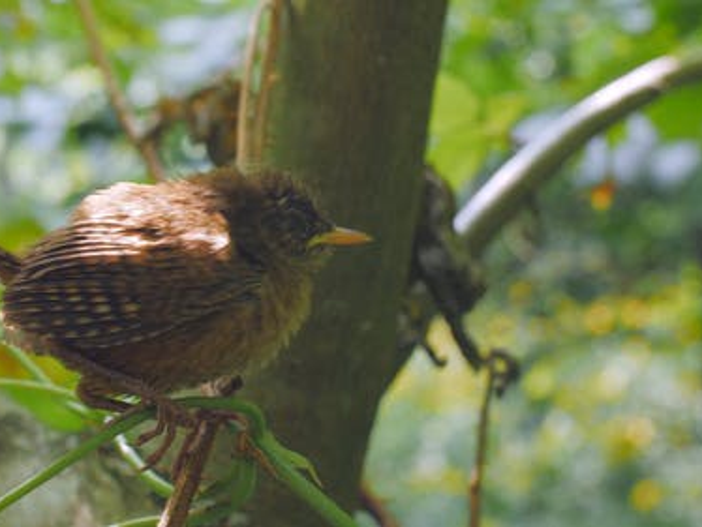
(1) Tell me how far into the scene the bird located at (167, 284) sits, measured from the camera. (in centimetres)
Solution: 34.4 centimetres.
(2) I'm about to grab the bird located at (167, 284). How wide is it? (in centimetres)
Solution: 4.3 centimetres.
